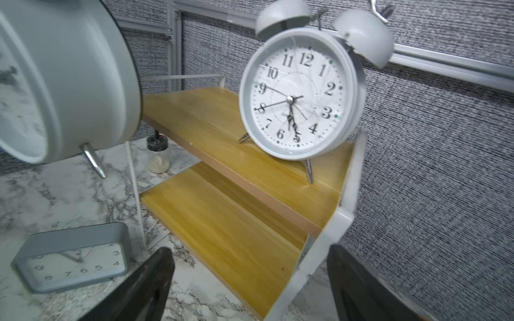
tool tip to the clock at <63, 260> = 0.408 meters
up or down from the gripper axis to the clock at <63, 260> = down
